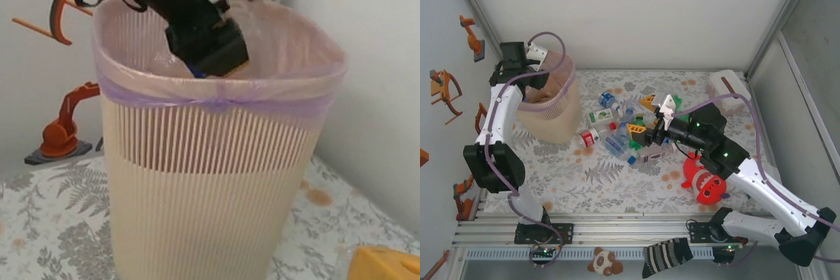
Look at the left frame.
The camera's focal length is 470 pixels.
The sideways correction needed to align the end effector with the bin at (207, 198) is 46 mm to the right.
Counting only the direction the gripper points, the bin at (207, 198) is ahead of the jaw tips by 304 mm.
